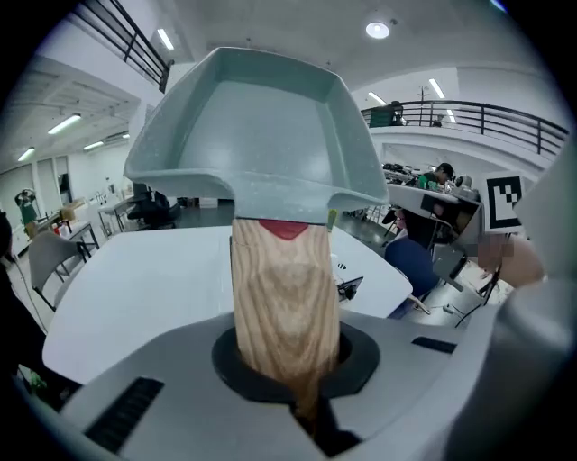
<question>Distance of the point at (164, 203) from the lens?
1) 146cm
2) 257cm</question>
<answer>1) 146cm</answer>
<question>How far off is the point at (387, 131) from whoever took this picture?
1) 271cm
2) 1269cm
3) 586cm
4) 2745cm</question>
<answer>1) 271cm</answer>
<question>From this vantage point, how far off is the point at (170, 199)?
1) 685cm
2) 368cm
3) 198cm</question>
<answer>3) 198cm</answer>
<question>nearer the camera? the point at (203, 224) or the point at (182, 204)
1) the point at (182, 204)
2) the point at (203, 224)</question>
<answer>2) the point at (203, 224)</answer>
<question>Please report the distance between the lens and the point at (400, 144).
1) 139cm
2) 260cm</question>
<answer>2) 260cm</answer>
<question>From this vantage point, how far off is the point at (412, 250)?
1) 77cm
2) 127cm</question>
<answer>1) 77cm</answer>
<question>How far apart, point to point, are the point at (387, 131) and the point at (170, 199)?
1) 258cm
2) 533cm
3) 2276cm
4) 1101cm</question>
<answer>2) 533cm</answer>
